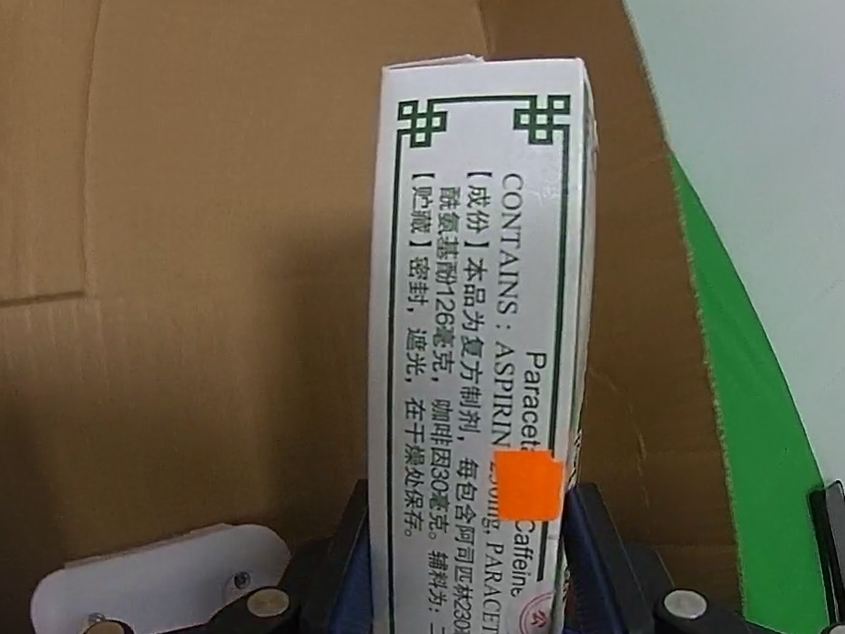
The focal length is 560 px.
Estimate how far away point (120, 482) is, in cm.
10.8
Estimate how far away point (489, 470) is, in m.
0.097
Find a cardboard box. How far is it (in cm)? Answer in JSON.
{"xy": [489, 148], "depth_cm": 9.2}
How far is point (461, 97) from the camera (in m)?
0.092
